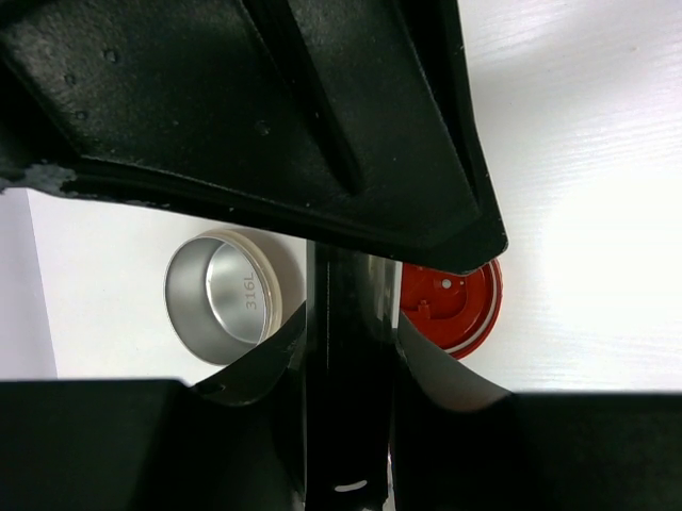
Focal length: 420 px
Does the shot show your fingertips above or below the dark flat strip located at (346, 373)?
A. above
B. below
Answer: A
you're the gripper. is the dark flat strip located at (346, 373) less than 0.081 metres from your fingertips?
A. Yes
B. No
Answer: A
